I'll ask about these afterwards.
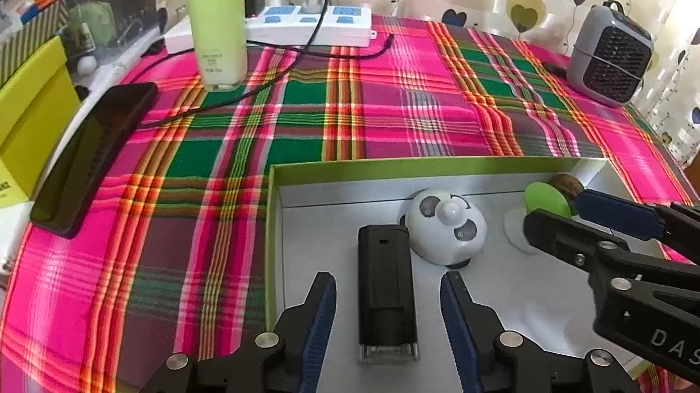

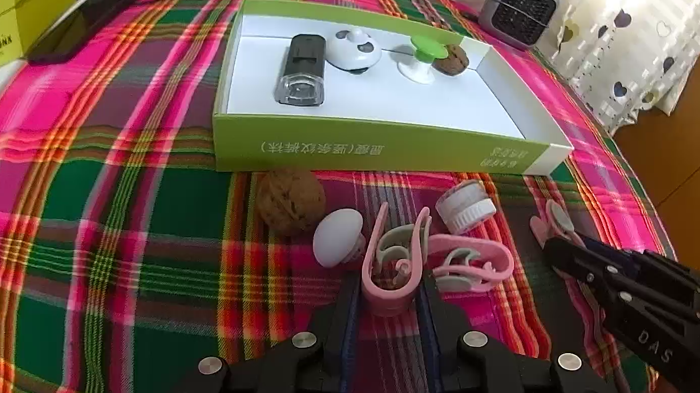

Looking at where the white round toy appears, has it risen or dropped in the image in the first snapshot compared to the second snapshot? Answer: Dropped.
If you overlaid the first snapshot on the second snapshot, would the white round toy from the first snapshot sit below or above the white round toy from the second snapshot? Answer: Below.
